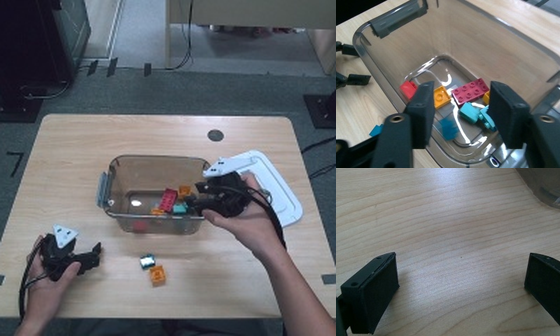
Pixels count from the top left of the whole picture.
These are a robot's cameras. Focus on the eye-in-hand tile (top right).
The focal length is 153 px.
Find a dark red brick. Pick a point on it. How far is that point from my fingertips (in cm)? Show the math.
Where the fingertips would meet: at (461, 92), depth ≈ 11.2 cm
Dark red brick: at (470, 90), depth ≈ 27.2 cm
Ahead = object depth - fingertip depth = 27.2 - 11.2 = 16.0 cm
Right of the fingertips ≈ 2.8 cm
Down from the fingertips ≈ 0.6 cm
Distance = √(ahead² + right² + down²) = √(16.0² + 2.8² + 0.6²) = 16.3 cm
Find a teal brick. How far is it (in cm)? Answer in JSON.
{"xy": [470, 112], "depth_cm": 24.6}
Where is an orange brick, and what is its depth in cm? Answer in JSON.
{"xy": [442, 96], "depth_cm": 27.1}
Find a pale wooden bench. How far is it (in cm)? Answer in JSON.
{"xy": [336, 115], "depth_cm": 28.3}
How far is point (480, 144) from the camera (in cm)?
23.9
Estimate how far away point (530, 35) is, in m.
0.354
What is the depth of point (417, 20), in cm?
25.3
